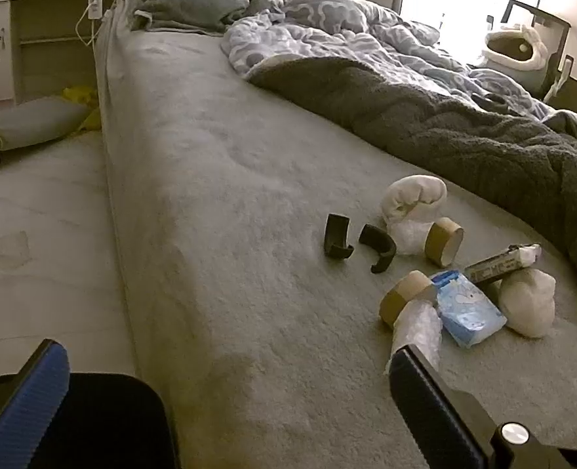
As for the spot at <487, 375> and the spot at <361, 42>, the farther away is the spot at <361, 42>.
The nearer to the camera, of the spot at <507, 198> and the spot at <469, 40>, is the spot at <507, 198>.
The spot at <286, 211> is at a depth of 41 centimeters.
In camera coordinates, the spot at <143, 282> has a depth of 48 centimeters.
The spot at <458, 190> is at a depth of 53 centimeters.
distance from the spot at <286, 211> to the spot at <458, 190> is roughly 27 centimeters
